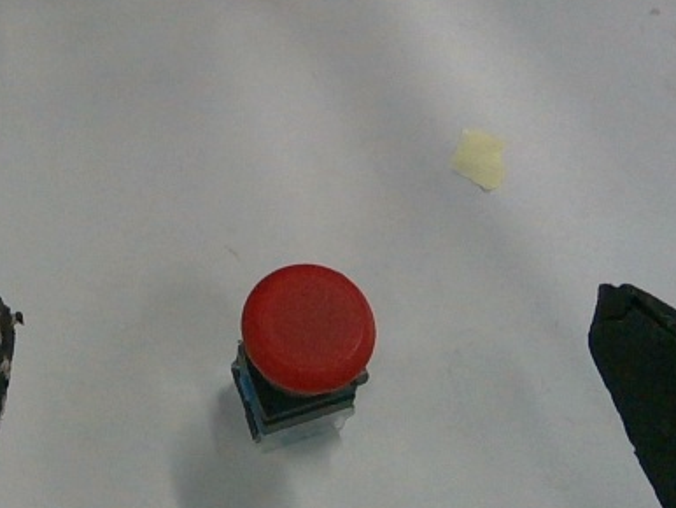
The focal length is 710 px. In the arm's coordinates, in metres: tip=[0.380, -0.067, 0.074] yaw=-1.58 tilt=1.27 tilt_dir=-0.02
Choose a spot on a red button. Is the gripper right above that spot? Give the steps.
Red button: pixel (307, 340)
Spot straight below the gripper: below the image
Error right in the image ≈ 0.010 m
Error up in the image ≈ 0.042 m
Image right, in the arm's axes = (cos(yaw), sin(yaw)) = (cos(-1.58), sin(-1.58)) = (-0.009, -1.000)
Image up, in the arm's axes = (-sin(yaw), cos(yaw)) = (1.000, -0.009)
Move = error right × image right + error up × image up = 0.010 × (-0.009, -1.000) + 0.042 × (1.000, -0.009) = (0.042, -0.010) m
Target = tip + move = (0.380, -0.067) + (0.042, -0.010) = (0.422, -0.077) m
Length of the move = √(0.042² + (-0.010)²) = 0.043 m
Lined up (within 0.02 m)? 0.043 ≥ 0.02, so no
